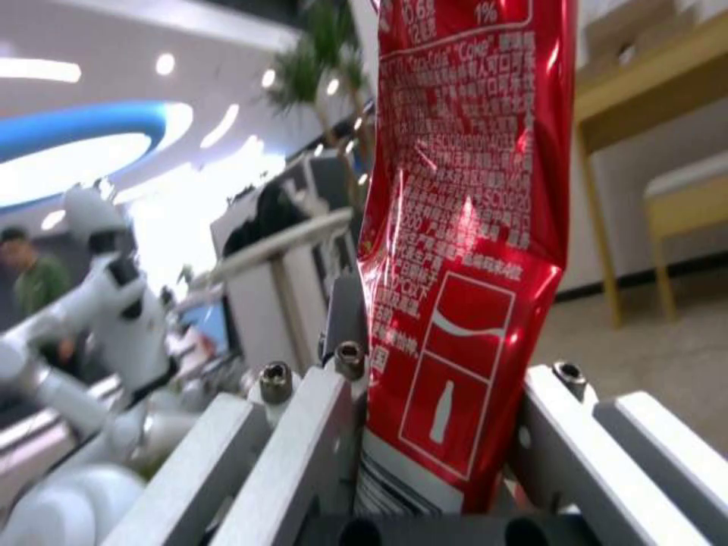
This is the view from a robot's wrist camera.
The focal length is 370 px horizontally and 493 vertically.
The distance from the camera to the point at <587, 327> is 1.66 m.
The depth of the point at <624, 35> is 1.39 m.
For the point at <686, 201> versus the point at <622, 199>, the deeper object is the point at <622, 199>.
Of the point at <584, 53> and the point at <334, 252>, the lower depth value goes to the point at <584, 53>.
